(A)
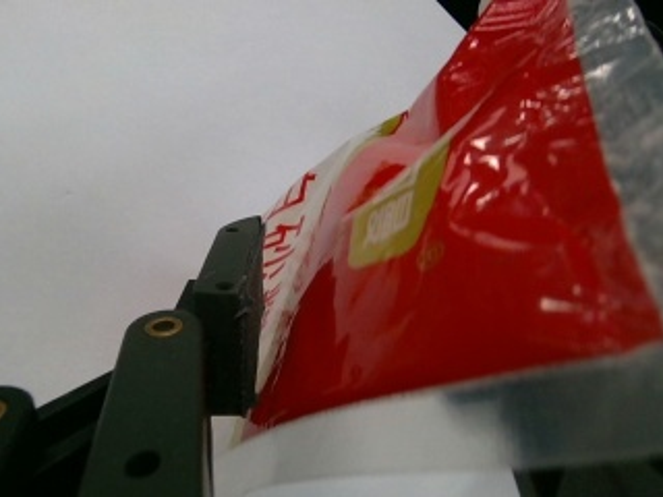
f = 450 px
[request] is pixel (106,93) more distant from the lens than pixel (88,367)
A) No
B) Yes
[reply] B)
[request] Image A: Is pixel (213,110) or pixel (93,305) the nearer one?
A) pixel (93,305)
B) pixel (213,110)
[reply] A)
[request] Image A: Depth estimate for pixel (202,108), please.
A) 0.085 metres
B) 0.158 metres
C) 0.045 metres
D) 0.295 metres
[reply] D)
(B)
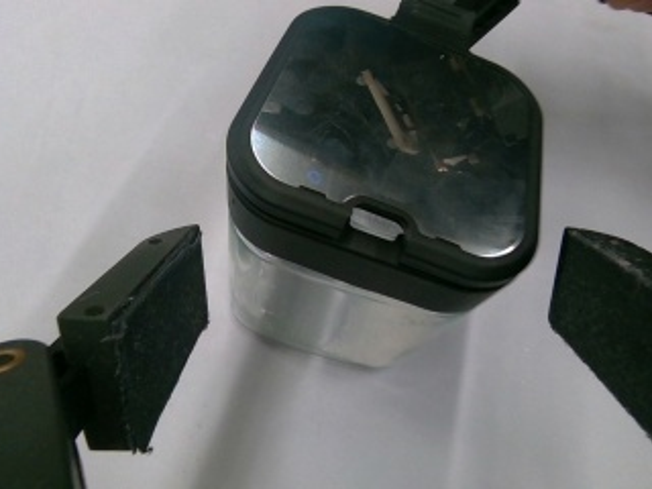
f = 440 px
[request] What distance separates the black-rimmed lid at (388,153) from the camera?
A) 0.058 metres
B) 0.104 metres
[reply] B)
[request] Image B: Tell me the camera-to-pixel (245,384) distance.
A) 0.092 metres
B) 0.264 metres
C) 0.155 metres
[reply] C)
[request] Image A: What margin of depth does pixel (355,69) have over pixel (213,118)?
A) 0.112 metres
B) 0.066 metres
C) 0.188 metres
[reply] A)
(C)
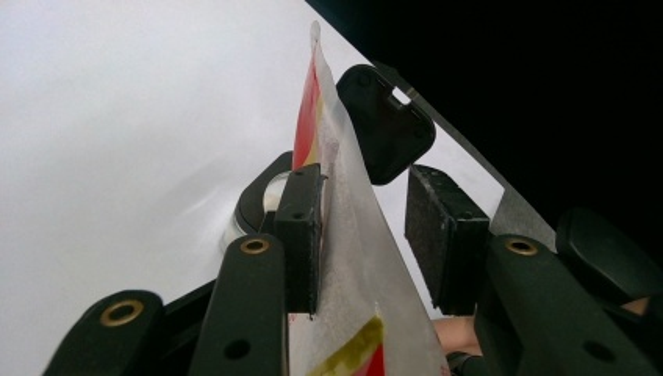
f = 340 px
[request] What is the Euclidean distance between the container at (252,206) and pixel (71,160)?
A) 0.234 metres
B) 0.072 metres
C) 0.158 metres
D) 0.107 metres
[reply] C)
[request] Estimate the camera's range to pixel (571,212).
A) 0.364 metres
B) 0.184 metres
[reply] A)
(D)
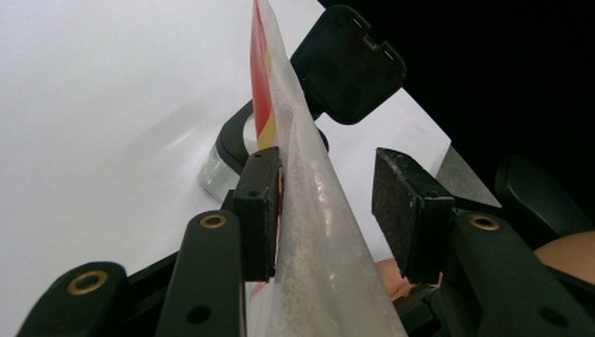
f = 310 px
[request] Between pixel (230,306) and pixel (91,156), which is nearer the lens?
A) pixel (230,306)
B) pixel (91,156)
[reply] A)
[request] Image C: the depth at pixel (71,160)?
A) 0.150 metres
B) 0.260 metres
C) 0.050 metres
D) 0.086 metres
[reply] B)
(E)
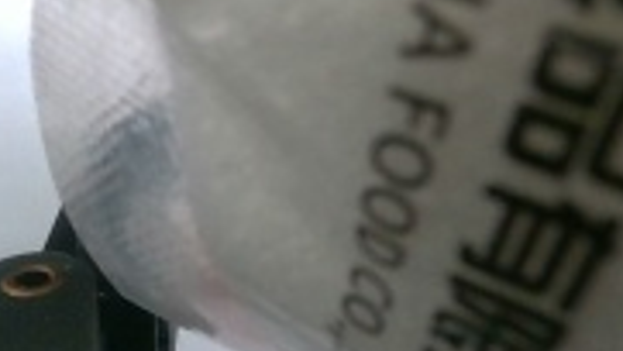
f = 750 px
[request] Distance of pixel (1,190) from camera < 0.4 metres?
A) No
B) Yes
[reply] B)
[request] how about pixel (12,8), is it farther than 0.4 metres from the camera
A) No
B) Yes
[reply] A)
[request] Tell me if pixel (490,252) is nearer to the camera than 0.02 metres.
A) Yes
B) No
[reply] B)
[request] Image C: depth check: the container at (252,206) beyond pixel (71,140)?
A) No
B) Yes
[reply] A)
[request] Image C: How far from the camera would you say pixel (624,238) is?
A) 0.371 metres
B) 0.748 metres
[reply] A)
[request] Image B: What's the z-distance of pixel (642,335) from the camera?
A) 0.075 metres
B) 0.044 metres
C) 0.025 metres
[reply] A)
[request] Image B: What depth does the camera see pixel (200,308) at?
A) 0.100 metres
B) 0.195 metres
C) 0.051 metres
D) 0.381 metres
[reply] A)
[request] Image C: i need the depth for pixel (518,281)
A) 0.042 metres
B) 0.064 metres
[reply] B)
